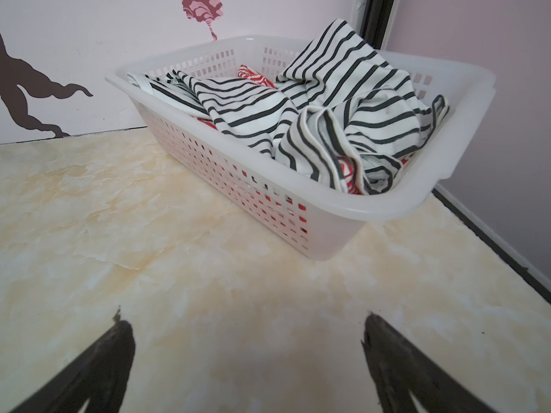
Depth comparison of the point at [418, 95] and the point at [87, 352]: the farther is the point at [418, 95].
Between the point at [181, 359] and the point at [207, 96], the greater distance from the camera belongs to the point at [207, 96].
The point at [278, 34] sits 40.8 centimetres from the camera.
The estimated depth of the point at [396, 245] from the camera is 23.5 centimetres.
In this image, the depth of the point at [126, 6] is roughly 32.3 centimetres.
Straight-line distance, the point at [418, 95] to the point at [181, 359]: 33.9 centimetres.
